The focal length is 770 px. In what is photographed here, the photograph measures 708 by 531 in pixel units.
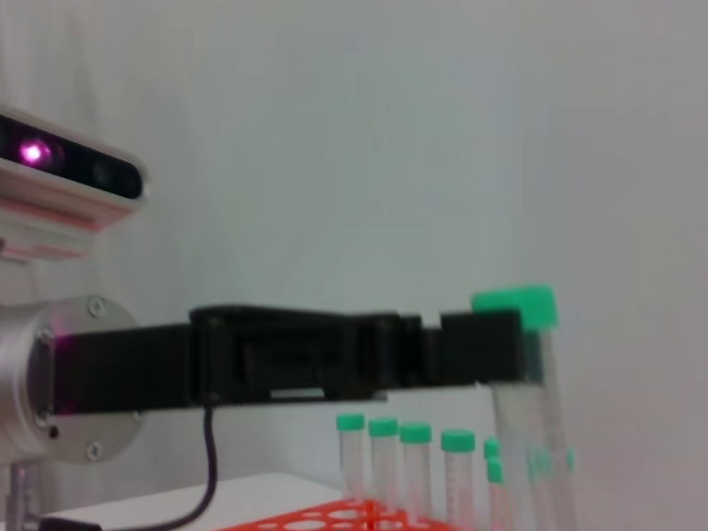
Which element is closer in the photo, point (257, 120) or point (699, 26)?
point (699, 26)

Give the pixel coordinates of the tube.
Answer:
[526, 404]

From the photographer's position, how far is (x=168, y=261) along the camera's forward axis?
1.025 metres

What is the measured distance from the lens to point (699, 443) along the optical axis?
1.608 feet

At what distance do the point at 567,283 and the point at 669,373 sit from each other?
95 mm

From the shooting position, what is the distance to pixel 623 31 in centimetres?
52.4

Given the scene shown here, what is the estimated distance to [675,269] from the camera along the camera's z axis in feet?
1.638

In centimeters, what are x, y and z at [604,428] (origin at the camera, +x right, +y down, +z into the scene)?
(17.5, 11.4, 54.2)

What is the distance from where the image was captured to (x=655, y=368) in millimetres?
512

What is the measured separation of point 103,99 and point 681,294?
0.927 m

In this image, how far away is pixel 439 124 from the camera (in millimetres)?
654

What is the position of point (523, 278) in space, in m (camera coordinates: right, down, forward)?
(0.130, 0.010, 0.591)

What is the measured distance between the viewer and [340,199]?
0.757m

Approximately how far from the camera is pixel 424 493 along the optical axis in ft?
1.624

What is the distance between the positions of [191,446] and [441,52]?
0.573 meters

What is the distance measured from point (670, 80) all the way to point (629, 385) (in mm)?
202

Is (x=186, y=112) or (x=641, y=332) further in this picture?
(x=186, y=112)
